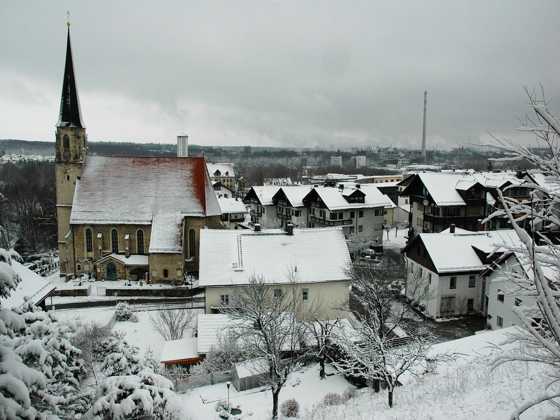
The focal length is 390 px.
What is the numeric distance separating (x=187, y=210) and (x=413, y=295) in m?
23.2

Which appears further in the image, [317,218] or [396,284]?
[317,218]

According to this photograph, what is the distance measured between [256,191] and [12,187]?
132ft

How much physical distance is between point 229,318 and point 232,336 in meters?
2.93

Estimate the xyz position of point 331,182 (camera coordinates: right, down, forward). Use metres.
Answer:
(8.04, -4.31, 61.50)

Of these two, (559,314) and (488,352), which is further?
(488,352)

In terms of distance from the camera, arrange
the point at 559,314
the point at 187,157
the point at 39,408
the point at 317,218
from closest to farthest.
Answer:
the point at 559,314
the point at 39,408
the point at 187,157
the point at 317,218

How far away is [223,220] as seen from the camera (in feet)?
200

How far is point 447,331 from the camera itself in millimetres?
24531

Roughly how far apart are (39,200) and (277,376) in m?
61.1

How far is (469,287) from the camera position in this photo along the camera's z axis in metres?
27.1

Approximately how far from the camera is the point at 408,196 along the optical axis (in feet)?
151

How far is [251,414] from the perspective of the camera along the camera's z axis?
15656 mm

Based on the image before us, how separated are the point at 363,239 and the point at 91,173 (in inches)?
1122

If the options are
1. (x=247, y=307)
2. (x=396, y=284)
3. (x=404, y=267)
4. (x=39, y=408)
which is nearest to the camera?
(x=39, y=408)

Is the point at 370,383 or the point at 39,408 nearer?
the point at 39,408

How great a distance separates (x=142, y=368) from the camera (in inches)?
327

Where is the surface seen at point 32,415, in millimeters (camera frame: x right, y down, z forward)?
(-3363, 2784, 5316)

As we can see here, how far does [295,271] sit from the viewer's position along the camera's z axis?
25.3 metres

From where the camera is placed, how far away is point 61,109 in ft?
125

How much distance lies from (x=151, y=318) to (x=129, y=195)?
16.5m

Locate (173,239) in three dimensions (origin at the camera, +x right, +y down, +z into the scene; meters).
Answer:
(-9.80, 2.70, 36.16)

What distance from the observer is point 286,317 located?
18.1m
